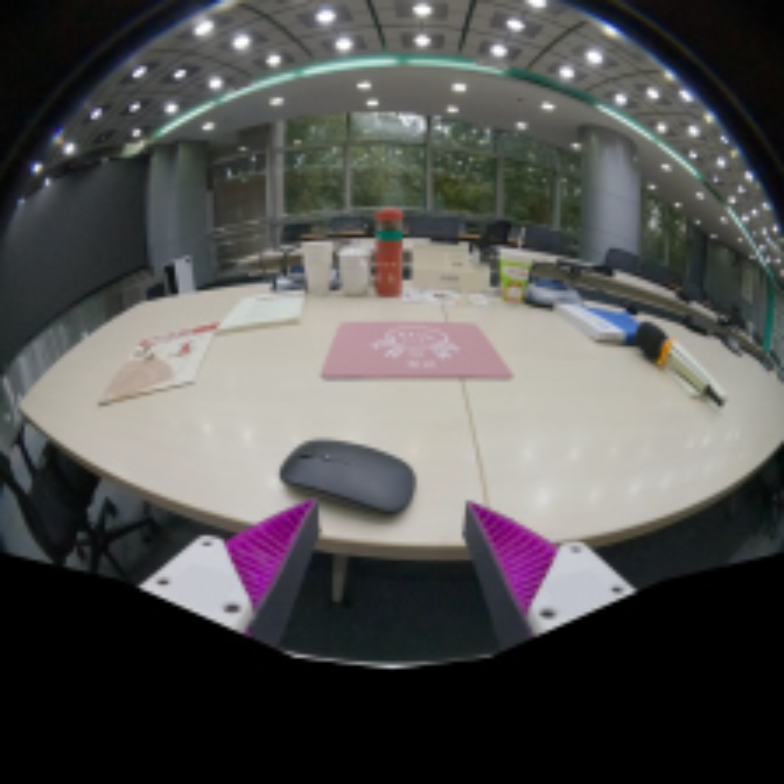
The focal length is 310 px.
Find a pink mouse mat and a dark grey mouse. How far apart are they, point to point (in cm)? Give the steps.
Pink mouse mat: pixel (414, 351), depth ≈ 46.1 cm
Dark grey mouse: pixel (348, 474), depth ≈ 23.2 cm
Offset across the image ≈ 14.2 cm
Depth offset = 46.1 - 23.2 = 22.9 cm
Distance = √(offset across the image² + depth offset²) = √(14.2² + 22.9²) = 26.9 cm
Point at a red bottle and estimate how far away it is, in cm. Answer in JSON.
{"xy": [390, 260], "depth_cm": 68.7}
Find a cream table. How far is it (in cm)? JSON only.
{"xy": [561, 439], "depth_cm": 29.1}
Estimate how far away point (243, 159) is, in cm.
372.9
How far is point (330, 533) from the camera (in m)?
0.20
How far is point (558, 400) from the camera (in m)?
0.35
